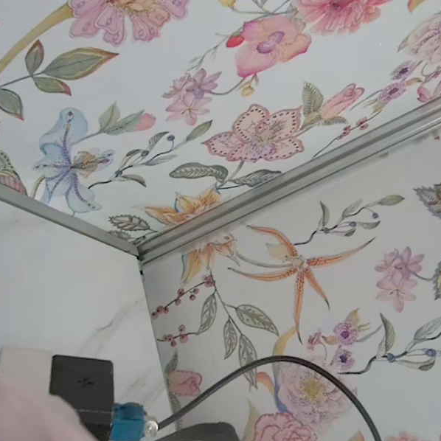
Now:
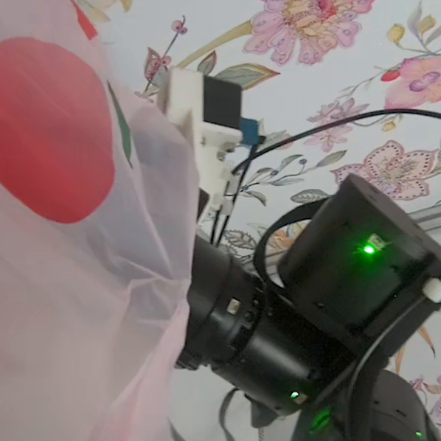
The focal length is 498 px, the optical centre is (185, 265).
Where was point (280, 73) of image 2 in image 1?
[118, 53]
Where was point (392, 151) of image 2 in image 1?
[257, 114]
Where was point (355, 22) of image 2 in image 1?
out of view
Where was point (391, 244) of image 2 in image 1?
moved
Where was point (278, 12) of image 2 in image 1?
out of view
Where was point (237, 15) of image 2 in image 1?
out of view
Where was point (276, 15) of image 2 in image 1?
out of view
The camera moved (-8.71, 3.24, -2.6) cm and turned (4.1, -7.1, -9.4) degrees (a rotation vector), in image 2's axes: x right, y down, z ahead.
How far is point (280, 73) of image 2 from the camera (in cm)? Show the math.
Same point in image 1: (118, 53)
Lens distortion: small, but non-square pixels can throw off triangulation
Depth: about 61.1 cm
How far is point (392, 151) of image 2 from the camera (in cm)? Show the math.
Same point in image 1: (257, 114)
Lens distortion: small, but non-square pixels can throw off triangulation
Depth: about 74.6 cm
